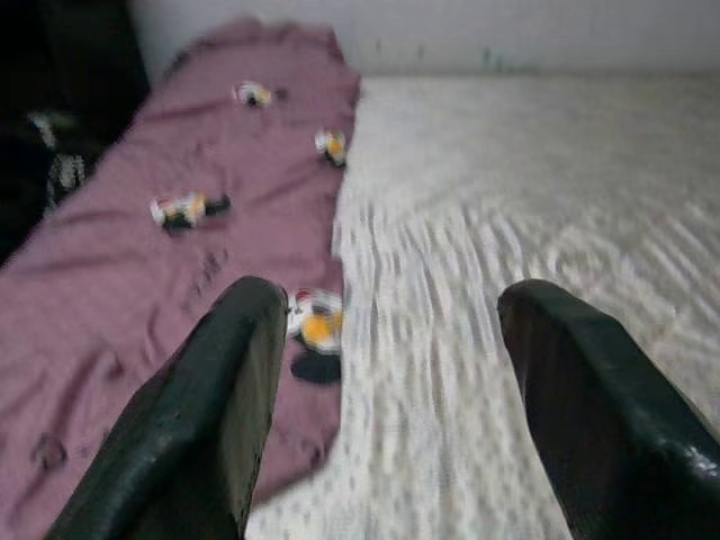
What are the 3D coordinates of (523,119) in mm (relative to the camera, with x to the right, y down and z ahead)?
(358, -320, 1012)

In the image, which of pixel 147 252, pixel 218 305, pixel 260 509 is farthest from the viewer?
pixel 147 252

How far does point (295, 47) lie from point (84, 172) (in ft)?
1.911

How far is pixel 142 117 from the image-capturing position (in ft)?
3.245

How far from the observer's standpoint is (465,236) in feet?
2.231

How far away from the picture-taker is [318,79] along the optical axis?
1.092 m

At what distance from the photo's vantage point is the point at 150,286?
0.570m

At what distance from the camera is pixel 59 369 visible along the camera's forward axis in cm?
41.5

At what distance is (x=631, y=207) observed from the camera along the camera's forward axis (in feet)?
2.406

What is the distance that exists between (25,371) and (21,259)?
24.5cm

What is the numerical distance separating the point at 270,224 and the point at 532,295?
59.9 cm

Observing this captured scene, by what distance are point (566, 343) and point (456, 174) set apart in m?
0.785

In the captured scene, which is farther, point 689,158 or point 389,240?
point 689,158

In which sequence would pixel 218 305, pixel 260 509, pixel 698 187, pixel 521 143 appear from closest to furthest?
1. pixel 218 305
2. pixel 260 509
3. pixel 698 187
4. pixel 521 143

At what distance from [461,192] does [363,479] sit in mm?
515

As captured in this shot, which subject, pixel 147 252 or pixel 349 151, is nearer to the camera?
pixel 147 252

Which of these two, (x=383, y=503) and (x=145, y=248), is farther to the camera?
(x=145, y=248)

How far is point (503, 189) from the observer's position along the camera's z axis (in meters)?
0.784

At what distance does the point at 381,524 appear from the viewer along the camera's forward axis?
0.373 m

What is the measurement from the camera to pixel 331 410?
44.8 cm

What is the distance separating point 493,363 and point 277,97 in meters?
0.817

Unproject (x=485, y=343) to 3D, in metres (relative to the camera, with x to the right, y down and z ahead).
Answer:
(0.141, 0.089, 0.522)

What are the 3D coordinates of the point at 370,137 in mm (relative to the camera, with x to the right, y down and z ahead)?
(19, -264, 955)
